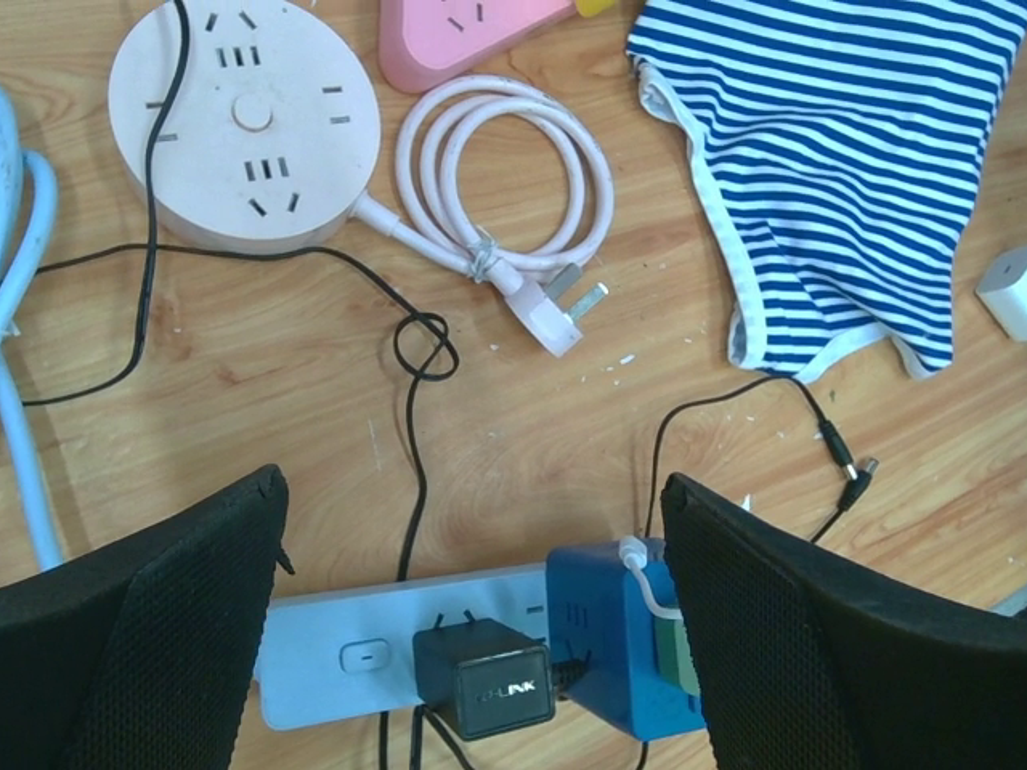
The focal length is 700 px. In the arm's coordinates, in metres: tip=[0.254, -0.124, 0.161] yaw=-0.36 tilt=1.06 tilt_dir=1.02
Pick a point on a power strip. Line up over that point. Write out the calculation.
Power strip: pixel (334, 656)
Spot straight below the gripper: (355, 487)
Gap right in the image ≈ -0.010 m
Gap up in the image ≈ -0.062 m
Image right, in the arm's axes = (cos(yaw), sin(yaw)) = (cos(-0.36), sin(-0.36)) = (0.936, -0.352)
Image up, in the arm's axes = (-sin(yaw), cos(yaw)) = (0.352, 0.936)
Move = gap right × image right + gap up × image up = -0.010 × (0.936, -0.352) + (-0.062) × (0.352, 0.936) = (-0.031, -0.055) m
New position = tip + move = (0.254, -0.124) + (-0.031, -0.055) = (0.223, -0.179) m
Length of the move = √((-0.031)² + (-0.055)²) = 0.063 m
Lined up before moving (within 0.02 m)? 0.063 ≥ 0.02, so no
